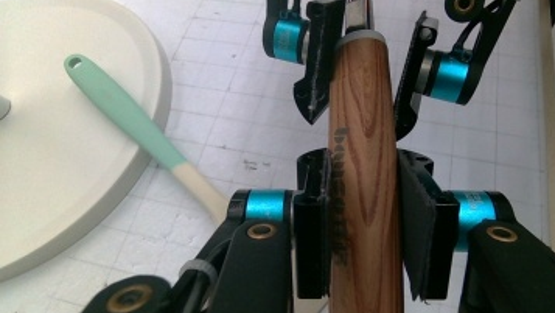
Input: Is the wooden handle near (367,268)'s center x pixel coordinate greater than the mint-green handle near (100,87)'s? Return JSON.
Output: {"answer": "yes"}
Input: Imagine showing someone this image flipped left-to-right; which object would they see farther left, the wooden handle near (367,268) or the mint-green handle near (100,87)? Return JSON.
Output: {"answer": "the wooden handle"}
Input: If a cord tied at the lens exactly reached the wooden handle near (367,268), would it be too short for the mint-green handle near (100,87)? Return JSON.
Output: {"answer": "yes"}
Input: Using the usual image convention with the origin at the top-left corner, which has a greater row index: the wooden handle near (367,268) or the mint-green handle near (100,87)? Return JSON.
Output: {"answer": "the wooden handle"}
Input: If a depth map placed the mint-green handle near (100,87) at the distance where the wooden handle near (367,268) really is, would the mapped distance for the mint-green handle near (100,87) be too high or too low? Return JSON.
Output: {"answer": "too low"}
